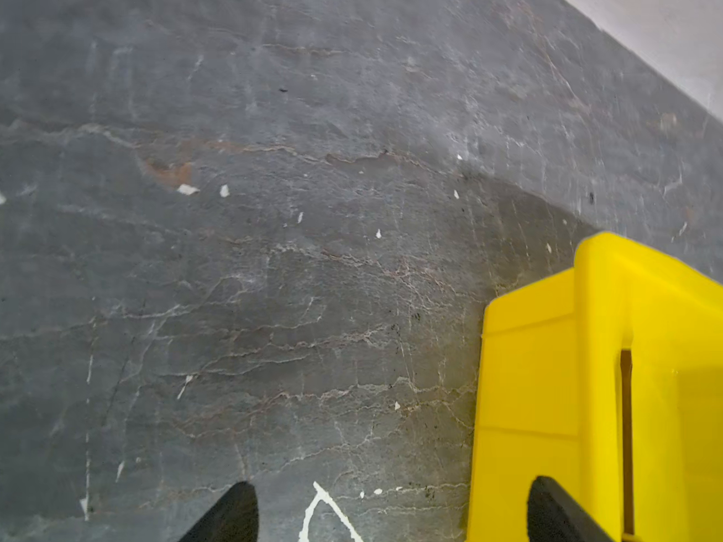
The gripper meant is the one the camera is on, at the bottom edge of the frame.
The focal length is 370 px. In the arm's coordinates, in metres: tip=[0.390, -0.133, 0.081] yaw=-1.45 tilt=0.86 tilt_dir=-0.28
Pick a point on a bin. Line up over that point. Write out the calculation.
Bin: pixel (656, 395)
Spot straight below the gripper: (320, 478)
Error right in the image ≈ 0.211 m
Error up in the image ≈ 0.034 m
Image right, in the arm's axes = (cos(yaw), sin(yaw)) = (cos(-1.45), sin(-1.45)) = (0.121, -0.993)
Image up, in the arm's axes = (-sin(yaw), cos(yaw)) = (0.993, 0.121)
Move = error right * image right + error up * image up = 0.211 * (0.121, -0.993) + 0.034 * (0.993, 0.121) = (0.059, -0.205) m
Target = tip + move = (0.390, -0.133) + (0.059, -0.205) = (0.449, -0.338) m
Distance to move = sqrt(0.059^2 + (-0.205)^2) = 0.213 m
Already lined up (within 0.02 m)? 0.213 >= 0.02, so no
